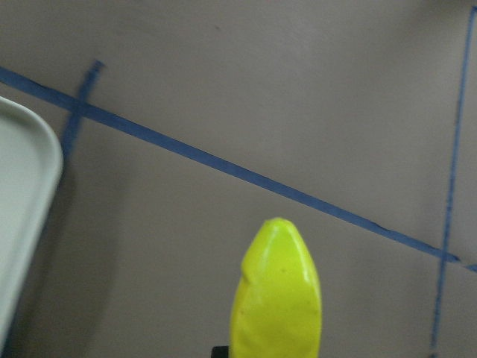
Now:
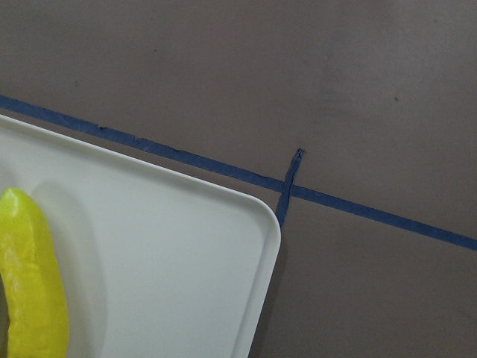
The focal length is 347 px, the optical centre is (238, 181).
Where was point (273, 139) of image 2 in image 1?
[62, 44]
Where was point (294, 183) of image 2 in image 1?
[87, 101]
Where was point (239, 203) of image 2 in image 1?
[4, 115]
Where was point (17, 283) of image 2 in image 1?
out of view
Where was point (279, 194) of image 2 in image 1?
[65, 111]
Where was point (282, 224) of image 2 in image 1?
[68, 150]
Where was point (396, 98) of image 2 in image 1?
[217, 25]
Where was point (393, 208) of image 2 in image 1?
[205, 142]
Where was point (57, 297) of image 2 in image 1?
out of view
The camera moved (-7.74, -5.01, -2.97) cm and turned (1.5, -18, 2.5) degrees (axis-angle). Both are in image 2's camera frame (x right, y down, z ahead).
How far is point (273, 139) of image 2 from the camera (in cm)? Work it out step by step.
Same point in image 1: (62, 44)
Lens distortion: small
With the camera's turn undone = (62, 44) rotated by (-1.5, 18, -2.5) degrees = (180, 72)
Disparity in x = 180 - 273 = -93 px
Pixels from centre = 180 - 238 = -58 px
Depth = (focal length · move right - pixels from centre · move ahead) / disparity = (347 · (-7.74) - (-58) · (-2.97)) / (-93) = (-2685.78 - 172.26) / (-93) = -2858.04 / (-93) = 30.7 cm
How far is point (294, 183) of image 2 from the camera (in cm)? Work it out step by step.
Same point in image 1: (87, 101)
Lens distortion: small
With the camera's turn undone = (87, 101) rotated by (-1.5, 18, -2.5) degrees = (202, 120)
Disparity in x = 202 - 294 = -92 px
Pixels from centre = 202 - 238 = -36 px
Depth = (focal length · move right - pixels from centre · move ahead) / disparity = (347 · (-7.74) - (-36) · (-2.97)) / (-92) = (-2685.78 - 106.92) / (-92) = -2792.7 / (-92) = 30.4 cm
